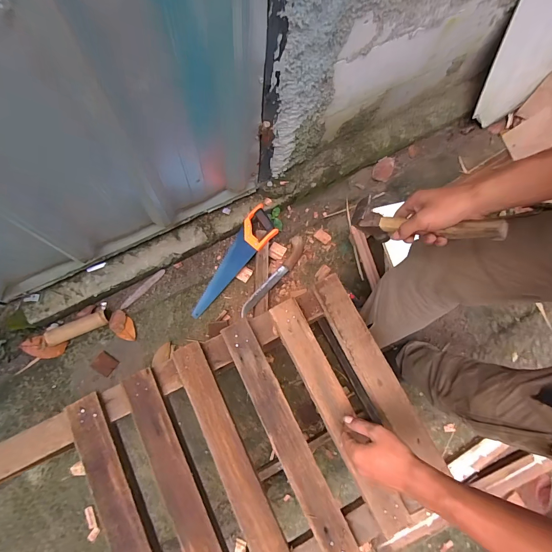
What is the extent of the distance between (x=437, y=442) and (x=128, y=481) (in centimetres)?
89.7

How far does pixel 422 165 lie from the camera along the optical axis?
127.5 centimetres

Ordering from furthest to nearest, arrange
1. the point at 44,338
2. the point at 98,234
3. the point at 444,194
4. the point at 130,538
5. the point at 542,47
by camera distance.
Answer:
the point at 542,47 > the point at 44,338 > the point at 98,234 > the point at 130,538 > the point at 444,194

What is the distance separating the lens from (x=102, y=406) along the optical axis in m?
0.596

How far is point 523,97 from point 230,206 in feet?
4.178

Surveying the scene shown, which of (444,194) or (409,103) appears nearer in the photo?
(444,194)

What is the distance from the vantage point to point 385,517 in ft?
1.862

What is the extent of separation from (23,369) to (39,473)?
0.307 m

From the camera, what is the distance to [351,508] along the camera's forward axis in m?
0.589

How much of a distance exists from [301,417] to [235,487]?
470mm

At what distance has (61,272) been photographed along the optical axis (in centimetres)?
95.2

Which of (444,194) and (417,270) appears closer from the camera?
(444,194)

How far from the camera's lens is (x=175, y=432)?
59.5 centimetres

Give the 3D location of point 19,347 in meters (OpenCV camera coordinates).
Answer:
(-0.816, 0.227, 1.014)

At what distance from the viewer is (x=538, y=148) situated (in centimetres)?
83.8

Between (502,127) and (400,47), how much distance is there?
0.785 metres

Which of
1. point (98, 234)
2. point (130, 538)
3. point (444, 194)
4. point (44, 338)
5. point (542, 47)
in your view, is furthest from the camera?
point (542, 47)

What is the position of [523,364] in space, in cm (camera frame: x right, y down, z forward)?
(83.1, 29.7, 108.2)

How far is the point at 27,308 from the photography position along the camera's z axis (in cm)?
97.9

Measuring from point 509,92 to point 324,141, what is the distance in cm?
80.5

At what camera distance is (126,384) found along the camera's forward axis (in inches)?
23.51

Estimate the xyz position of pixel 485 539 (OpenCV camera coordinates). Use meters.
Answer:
(0.225, 0.284, 0.345)

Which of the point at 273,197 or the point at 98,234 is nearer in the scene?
the point at 98,234
